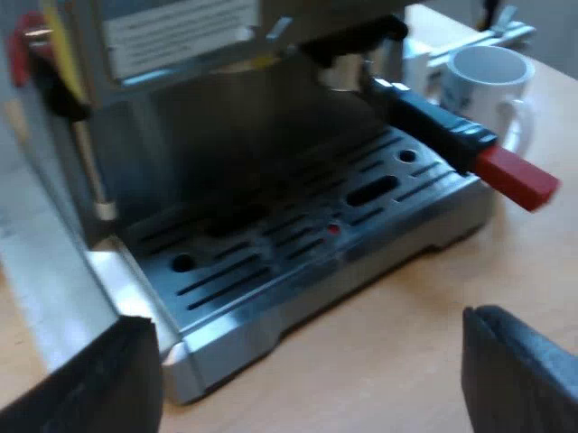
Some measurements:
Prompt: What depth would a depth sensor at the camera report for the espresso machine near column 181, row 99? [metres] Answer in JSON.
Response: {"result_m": 0.39}

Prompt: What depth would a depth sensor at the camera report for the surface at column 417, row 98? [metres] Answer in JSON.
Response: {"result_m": 0.37}

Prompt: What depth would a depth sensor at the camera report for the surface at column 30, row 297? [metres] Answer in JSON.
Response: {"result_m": 0.38}

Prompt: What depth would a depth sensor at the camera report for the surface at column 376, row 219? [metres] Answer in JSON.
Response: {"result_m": 0.43}

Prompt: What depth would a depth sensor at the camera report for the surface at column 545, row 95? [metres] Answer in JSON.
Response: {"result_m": 0.68}

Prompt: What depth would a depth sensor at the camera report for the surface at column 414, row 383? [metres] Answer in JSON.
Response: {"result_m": 0.39}

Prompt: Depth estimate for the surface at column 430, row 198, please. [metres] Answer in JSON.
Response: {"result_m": 0.45}

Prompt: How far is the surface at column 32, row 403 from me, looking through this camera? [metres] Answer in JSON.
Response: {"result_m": 0.08}

